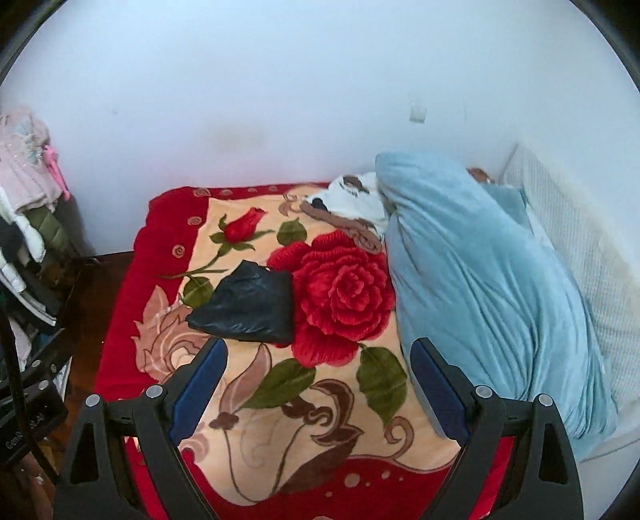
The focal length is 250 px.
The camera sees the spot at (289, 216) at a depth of 100 cm.
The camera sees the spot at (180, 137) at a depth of 83 cm.
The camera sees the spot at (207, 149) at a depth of 91 cm.
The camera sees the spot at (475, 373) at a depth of 45 cm.
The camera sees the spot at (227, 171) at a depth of 103 cm.
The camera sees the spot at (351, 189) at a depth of 101 cm.
